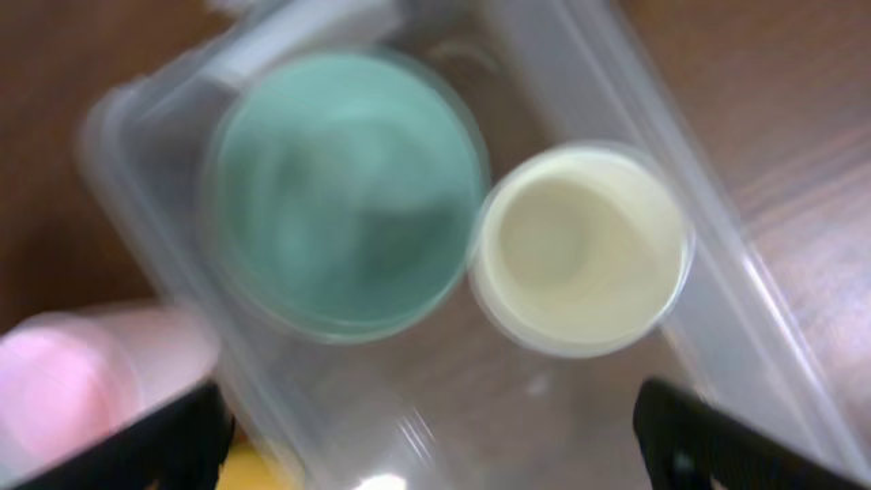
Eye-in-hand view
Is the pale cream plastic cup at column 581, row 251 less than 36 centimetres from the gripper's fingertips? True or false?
True.
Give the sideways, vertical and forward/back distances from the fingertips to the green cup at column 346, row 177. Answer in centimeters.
left by 4.8; up by 0.1; forward by 15.9
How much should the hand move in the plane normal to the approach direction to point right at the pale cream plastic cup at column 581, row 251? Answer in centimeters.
right by 8.3; down by 4.1
